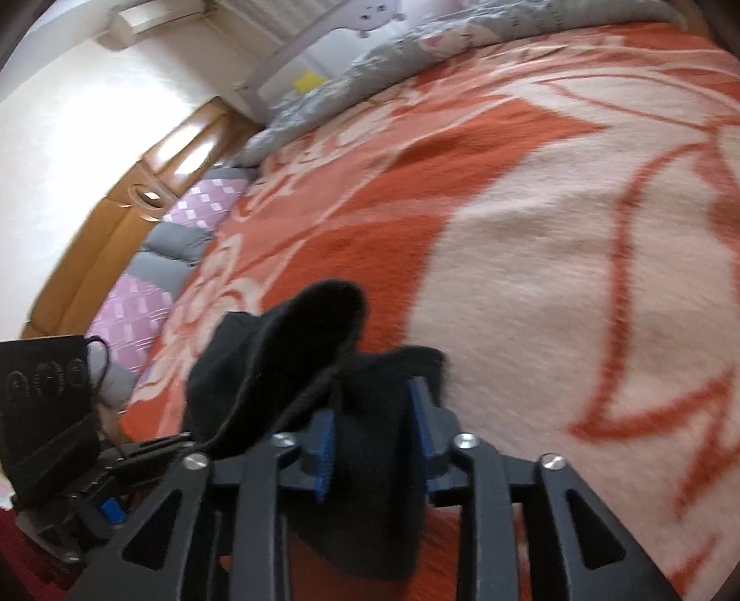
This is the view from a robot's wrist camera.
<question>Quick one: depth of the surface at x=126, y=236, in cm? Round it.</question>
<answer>Approximately 93 cm.</answer>
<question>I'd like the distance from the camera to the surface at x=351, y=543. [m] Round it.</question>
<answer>Approximately 0.10 m.</answer>
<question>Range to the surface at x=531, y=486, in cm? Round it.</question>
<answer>Approximately 6 cm.</answer>
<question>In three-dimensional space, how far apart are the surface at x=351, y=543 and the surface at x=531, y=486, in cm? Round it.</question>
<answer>Approximately 9 cm.</answer>
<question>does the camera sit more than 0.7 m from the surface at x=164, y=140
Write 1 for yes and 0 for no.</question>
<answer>1</answer>
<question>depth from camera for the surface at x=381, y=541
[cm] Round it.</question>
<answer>Approximately 10 cm.</answer>
